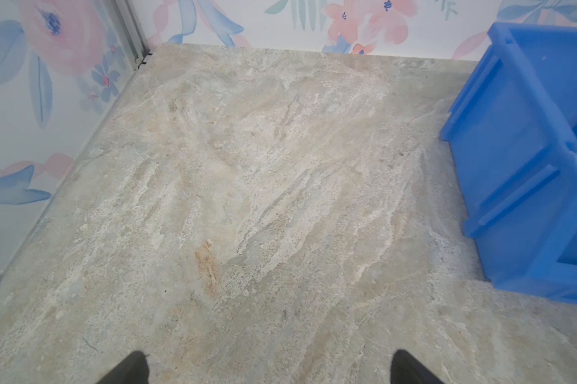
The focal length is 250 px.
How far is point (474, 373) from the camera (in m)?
0.201
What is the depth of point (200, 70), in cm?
41.9
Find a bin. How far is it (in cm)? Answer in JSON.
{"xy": [536, 130], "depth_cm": 19.1}
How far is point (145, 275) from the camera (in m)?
0.248
